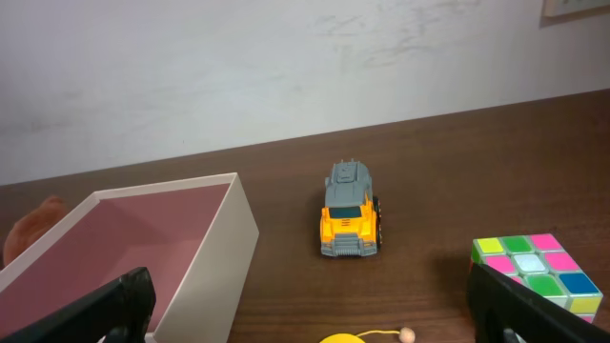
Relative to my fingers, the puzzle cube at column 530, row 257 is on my right.
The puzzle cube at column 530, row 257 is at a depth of 8.7 inches.
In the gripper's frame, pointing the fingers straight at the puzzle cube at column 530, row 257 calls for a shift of 6.5 inches right and 3.1 inches down.
